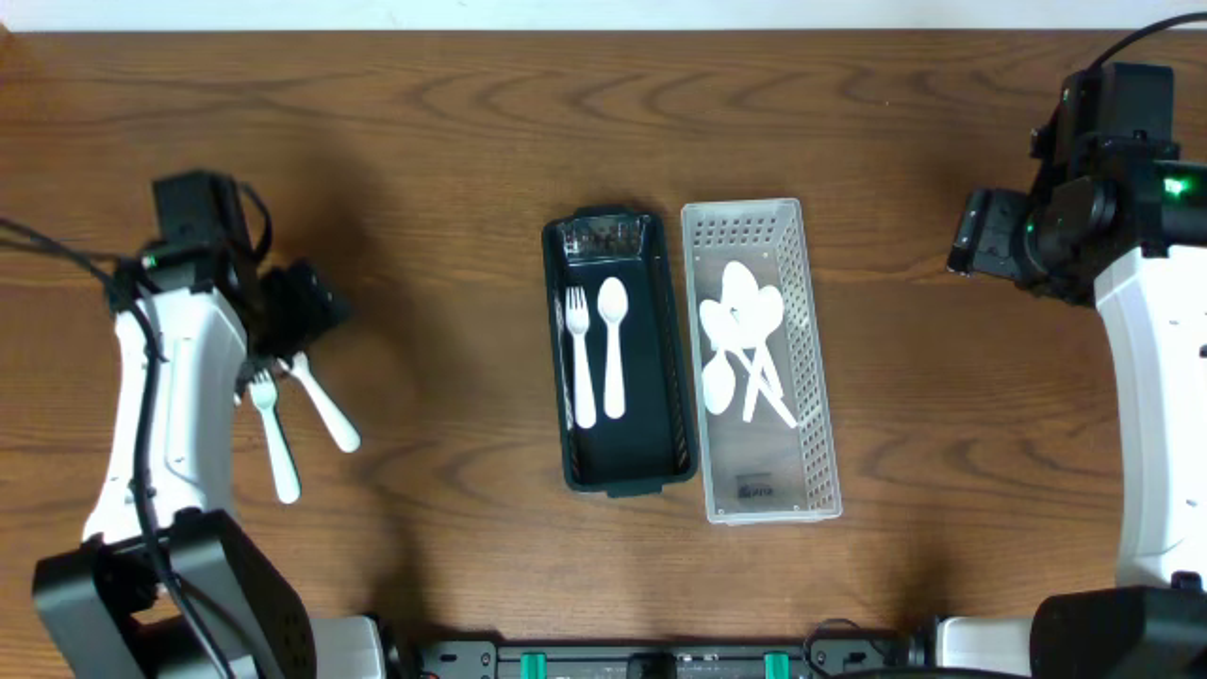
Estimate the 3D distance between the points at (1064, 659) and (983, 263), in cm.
30.2
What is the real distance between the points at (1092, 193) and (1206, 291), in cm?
7.7
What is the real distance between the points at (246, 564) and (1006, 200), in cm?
57.2
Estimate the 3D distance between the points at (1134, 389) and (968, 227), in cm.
24.3
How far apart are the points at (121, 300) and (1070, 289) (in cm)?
65.9
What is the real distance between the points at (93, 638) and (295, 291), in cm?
38.3
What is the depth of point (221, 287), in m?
0.554
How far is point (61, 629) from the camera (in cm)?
40.8
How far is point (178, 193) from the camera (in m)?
0.627
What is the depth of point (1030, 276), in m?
0.640
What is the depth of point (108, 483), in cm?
44.8
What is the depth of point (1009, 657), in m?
0.566
